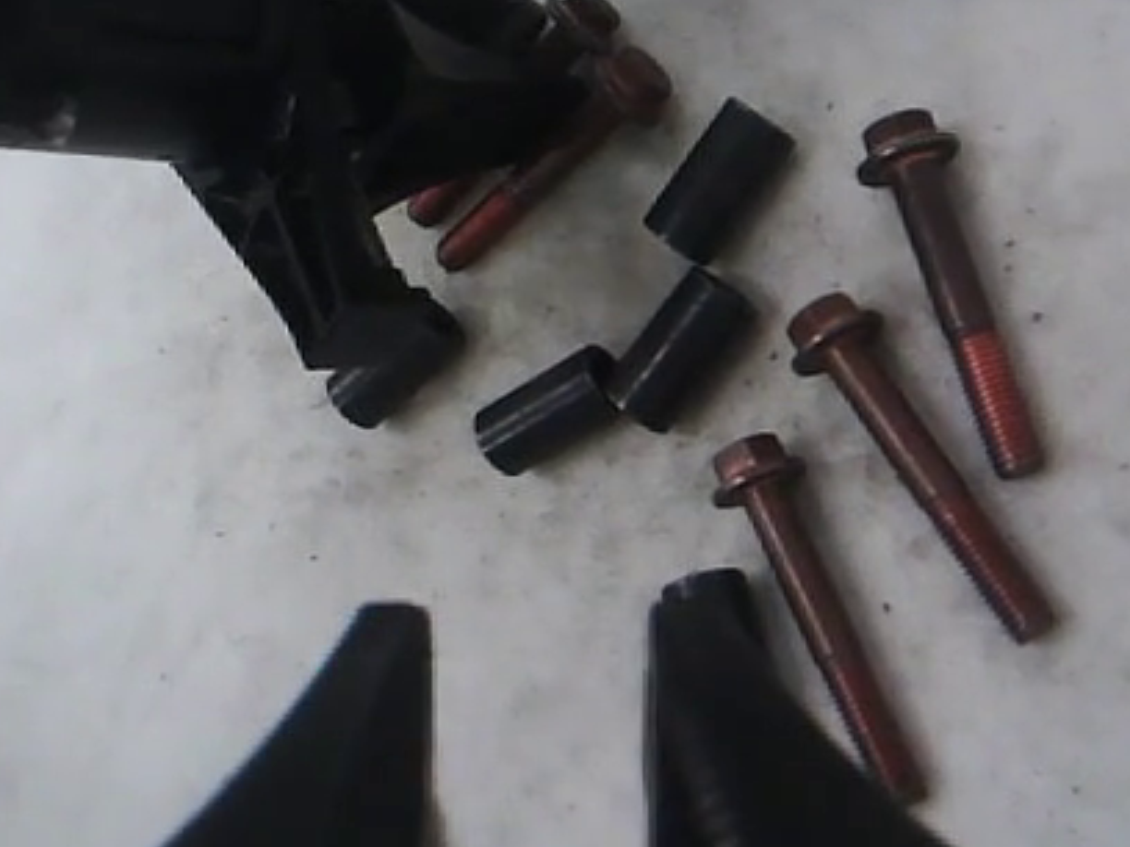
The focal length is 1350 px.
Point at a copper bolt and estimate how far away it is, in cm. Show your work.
Position in the image: (909, 150)
Opposite edges: (889, 116), (1043, 447)
Apparent span = √((1043 − 889)² + (447 − 116)²) = 365 px
Physical span ≈ 7.0 cm
Distance from the camera = focal length × physical span ÷ apparent span = 1350 × 7.0 ÷ 365 = 25.9 cm
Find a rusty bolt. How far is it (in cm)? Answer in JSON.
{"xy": [632, 87], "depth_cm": 30.7}
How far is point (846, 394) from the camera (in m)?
0.267
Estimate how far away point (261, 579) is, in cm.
36.2
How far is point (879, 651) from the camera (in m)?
0.262
